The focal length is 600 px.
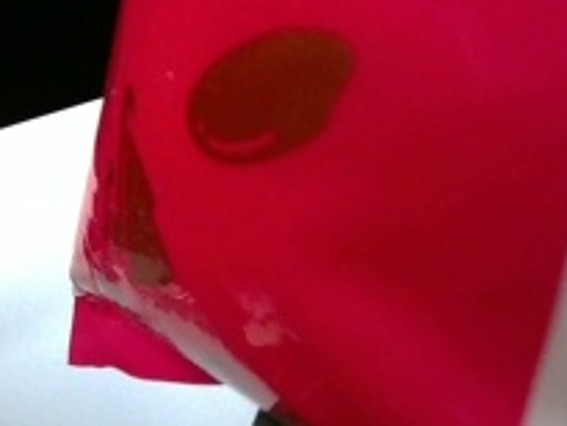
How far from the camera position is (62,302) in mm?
253

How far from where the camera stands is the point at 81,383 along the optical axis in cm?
21.5

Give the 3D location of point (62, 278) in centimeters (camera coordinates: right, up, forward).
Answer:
(-9.5, -2.8, 26.5)

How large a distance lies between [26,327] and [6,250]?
0.196ft

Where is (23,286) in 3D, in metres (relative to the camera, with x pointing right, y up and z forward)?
(-0.111, -0.032, 0.264)

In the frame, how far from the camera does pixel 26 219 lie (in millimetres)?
307

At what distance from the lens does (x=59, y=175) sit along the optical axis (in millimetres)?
340

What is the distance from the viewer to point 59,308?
0.820ft

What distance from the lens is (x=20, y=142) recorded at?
1.242 ft

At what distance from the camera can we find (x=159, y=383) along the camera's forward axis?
21.0 cm

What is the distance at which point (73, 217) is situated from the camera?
30.4 centimetres

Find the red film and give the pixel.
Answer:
(399, 186)
